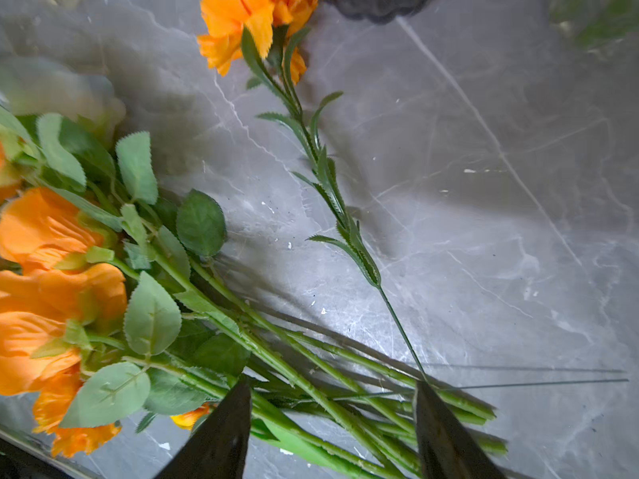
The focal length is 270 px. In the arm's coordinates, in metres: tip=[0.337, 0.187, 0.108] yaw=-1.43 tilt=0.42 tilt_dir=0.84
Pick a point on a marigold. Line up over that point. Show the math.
Marigold: pixel (78, 440)
Where the gripper would land: (368, 296)
Offset right in the picture ≈ -0.187 m
Offset up in the picture ≈ -0.091 m
Picture right, in the arm's axes = (cos(yaw), sin(yaw)) = (cos(-1.43), sin(-1.43)) = (0.140, -0.990)
Picture up, in the arm's axes = (-sin(yaw), cos(yaw)) = (0.990, 0.140)
Move = offset right × picture right + offset up × picture up = -0.187 × (0.140, -0.990) + (-0.091) × (0.990, 0.140) = (-0.116, 0.172) m
Goal = tip + move = (0.337, 0.187) + (-0.116, 0.172) = (0.221, 0.359) m
Distance to move = √((-0.116)² + 0.172²) = 0.207 m
Lined up to begin with (within 0.02 m)? 0.207 ≥ 0.02, so no
